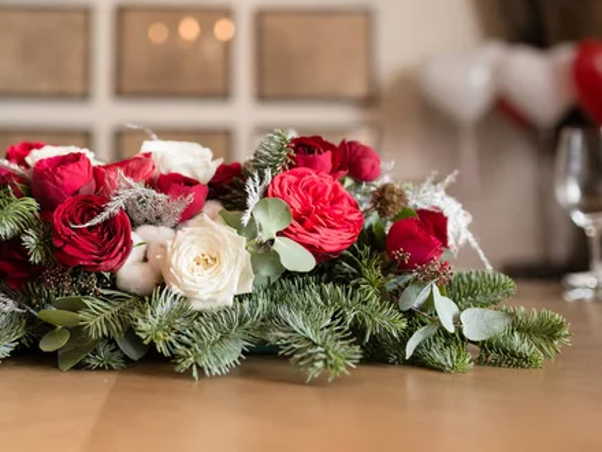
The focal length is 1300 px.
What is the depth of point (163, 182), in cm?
114.3
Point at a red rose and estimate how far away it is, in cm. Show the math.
Pixel: (318, 211)
Opposite edges: (285, 171), (348, 247)
Apparent size = sqrt((348 - 285)^2 + (247 - 171)^2) = 99 px
Physical size: about 8.4 cm
Distance from the camera = focal length * physical size / apparent size = 1300 * 8.4 / 99 = 110.3 cm
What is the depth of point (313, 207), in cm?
111.1
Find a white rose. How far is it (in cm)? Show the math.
Pixel: (208, 265)
Opposite edges: (184, 228), (231, 303)
Apparent size = sqrt((231 - 184)^2 + (303 - 228)^2) = 89 px
Physical size: about 7.3 cm
Distance from the camera = focal length * physical size / apparent size = 1300 * 7.3 / 89 = 106.6 cm
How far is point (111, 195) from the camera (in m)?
1.114
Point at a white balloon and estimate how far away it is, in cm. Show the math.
Pixel: (461, 82)
Opposite edges: (428, 102), (504, 49)
Apparent size = sqrt((504 - 428)^2 + (102 - 49)^2) = 93 px
Physical size: about 25.1 cm
Distance from the camera = focal length * physical size / apparent size = 1300 * 25.1 / 93 = 350.9 cm
